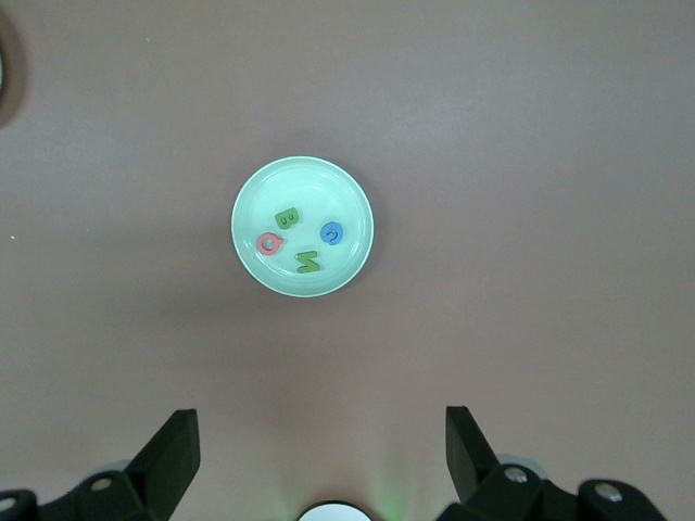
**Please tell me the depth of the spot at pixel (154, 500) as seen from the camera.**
Close to 0.116 meters.

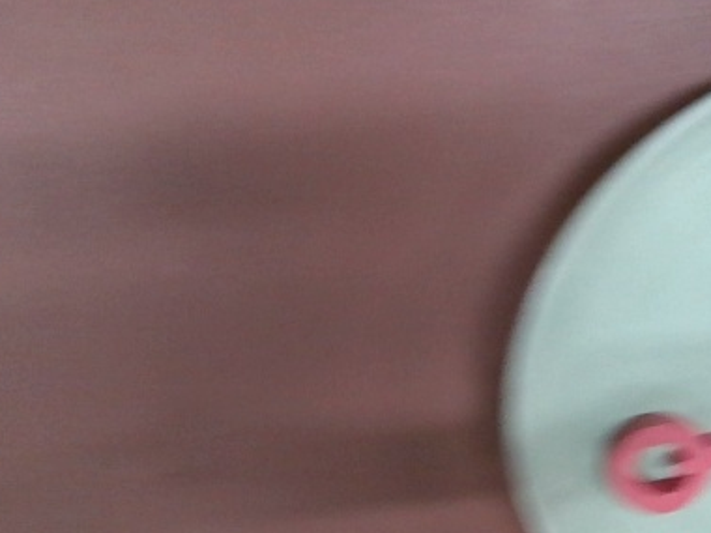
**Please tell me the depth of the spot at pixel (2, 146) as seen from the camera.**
Close to 0.231 meters.

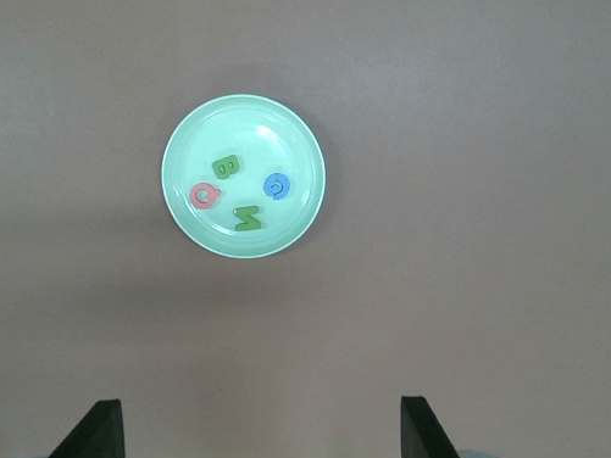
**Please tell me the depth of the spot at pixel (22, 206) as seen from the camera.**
Close to 0.596 meters.

